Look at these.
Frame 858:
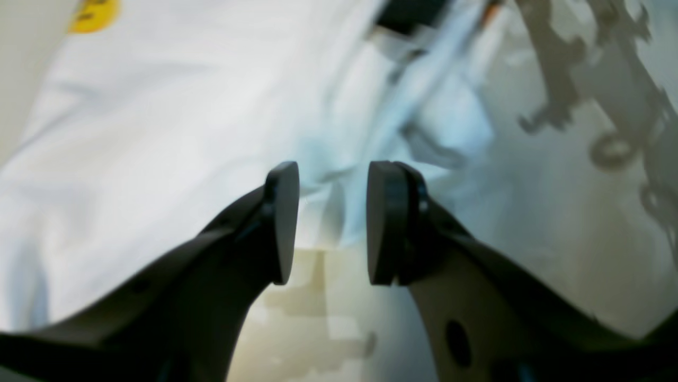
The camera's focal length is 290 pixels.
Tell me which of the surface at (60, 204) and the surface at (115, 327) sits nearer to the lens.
Closer: the surface at (115, 327)
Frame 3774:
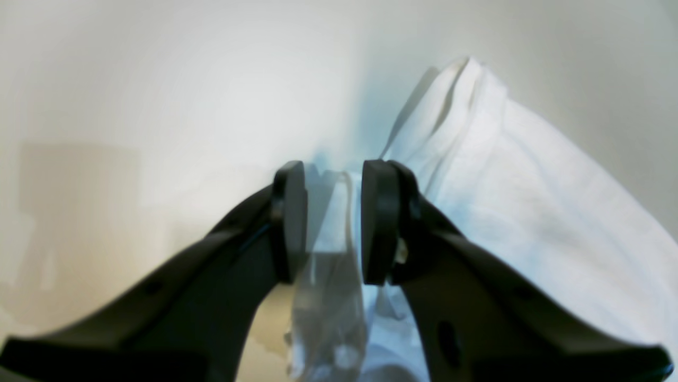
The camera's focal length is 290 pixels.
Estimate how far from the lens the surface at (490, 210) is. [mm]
Estimated at 145 mm.
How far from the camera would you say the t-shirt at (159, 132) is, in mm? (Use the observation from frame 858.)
The depth is 173 mm.
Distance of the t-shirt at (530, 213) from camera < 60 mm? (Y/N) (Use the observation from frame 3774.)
N.
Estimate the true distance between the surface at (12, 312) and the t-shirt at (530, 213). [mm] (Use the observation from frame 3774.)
About 260 mm.
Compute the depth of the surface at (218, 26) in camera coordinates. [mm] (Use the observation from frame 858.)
That's 174 mm.
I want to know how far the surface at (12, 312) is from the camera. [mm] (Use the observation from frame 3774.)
134 mm from the camera.
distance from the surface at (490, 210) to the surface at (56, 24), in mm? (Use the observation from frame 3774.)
About 229 mm, straight-line.
